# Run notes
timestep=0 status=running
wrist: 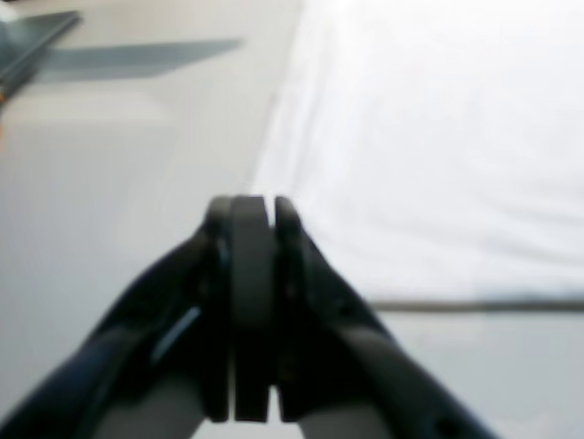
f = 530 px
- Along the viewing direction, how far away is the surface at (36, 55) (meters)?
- 0.711 metres.
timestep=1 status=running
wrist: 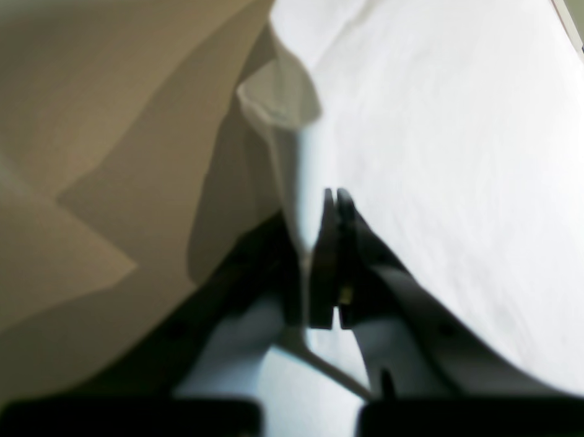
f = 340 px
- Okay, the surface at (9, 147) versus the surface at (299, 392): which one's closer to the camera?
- The surface at (9, 147).
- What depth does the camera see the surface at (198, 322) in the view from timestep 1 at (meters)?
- 0.065 metres.
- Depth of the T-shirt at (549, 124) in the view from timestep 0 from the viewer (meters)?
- 0.348 metres.
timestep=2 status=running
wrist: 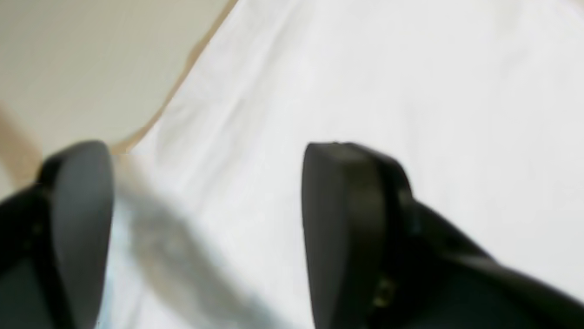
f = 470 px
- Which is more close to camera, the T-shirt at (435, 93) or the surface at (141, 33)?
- The surface at (141, 33).
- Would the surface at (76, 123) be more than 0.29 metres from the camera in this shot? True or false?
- False.
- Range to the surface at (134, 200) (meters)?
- 0.195 metres.
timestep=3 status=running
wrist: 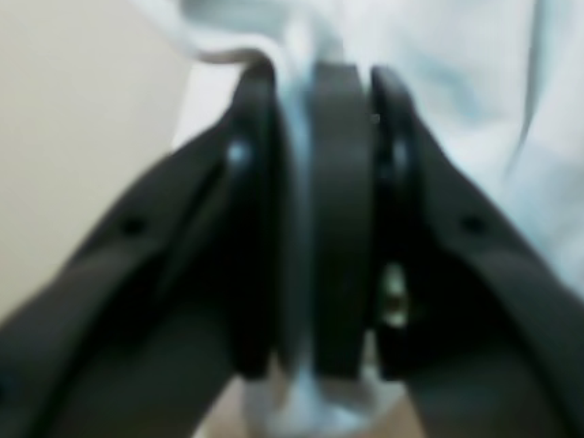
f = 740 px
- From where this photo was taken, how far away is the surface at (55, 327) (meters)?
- 0.072 metres.
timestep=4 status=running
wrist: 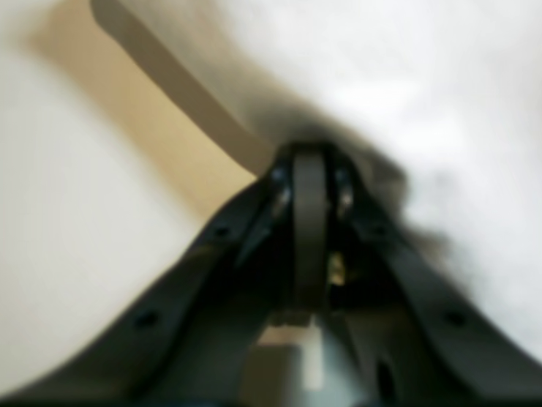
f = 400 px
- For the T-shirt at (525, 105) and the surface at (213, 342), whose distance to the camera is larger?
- The T-shirt at (525, 105).
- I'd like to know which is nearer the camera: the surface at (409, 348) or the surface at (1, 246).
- The surface at (409, 348).
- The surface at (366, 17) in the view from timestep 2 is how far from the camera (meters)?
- 0.297 metres.
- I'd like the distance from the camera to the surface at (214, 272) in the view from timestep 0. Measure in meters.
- 0.099 metres.
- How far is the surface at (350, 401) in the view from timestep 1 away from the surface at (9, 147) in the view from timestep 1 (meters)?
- 0.125 metres.
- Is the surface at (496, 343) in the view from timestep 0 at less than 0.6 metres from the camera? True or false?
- True.
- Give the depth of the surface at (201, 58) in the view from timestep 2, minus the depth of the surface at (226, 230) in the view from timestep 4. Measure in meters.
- 0.150 metres.
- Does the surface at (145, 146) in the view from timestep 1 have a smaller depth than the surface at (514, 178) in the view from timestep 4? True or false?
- True.
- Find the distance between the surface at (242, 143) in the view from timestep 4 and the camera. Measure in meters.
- 0.133 metres.
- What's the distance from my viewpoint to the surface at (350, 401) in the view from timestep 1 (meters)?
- 0.118 metres.
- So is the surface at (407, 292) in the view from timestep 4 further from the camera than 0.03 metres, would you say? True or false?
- True.
